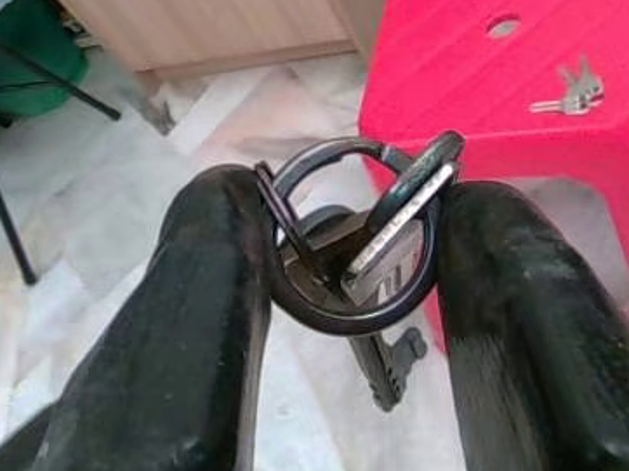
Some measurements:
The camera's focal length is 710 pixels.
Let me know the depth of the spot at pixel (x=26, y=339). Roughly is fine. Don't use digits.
one hundred forty-three centimetres
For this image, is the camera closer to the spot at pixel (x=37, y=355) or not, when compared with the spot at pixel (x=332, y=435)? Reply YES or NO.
NO
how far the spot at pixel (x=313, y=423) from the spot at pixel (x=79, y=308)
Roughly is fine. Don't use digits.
sixty centimetres
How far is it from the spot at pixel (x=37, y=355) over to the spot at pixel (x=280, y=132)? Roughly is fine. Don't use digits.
sixty-five centimetres
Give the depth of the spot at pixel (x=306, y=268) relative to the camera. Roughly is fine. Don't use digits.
ten centimetres
